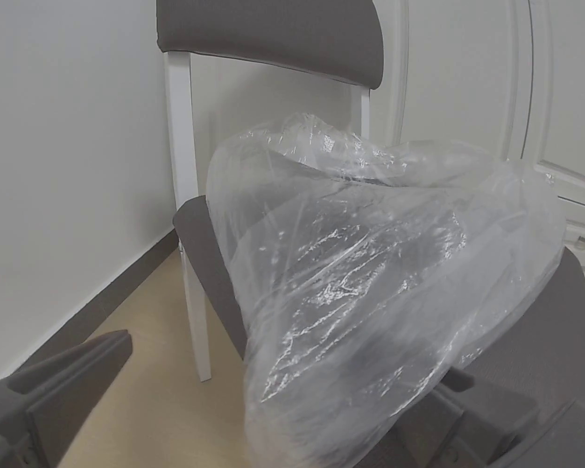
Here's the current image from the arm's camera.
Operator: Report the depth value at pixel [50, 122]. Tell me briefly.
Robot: It's 29.5 cm away.
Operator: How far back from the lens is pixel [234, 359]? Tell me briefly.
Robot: Looks like 53.0 cm.
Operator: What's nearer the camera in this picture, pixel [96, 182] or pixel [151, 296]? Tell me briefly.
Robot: Pixel [96, 182] is closest.
